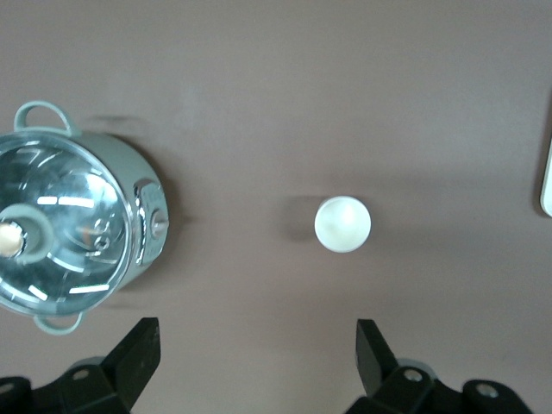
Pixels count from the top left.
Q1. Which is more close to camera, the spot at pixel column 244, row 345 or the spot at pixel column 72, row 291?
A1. the spot at pixel column 72, row 291

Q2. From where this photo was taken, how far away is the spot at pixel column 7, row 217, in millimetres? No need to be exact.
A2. about 370 millimeters

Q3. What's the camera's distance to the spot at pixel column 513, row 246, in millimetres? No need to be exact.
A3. about 545 millimeters

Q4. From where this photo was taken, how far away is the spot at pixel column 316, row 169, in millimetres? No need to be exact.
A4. about 532 millimeters

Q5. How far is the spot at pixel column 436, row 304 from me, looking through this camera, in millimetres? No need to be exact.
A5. about 566 millimeters

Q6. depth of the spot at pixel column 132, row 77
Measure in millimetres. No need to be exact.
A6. about 514 millimeters

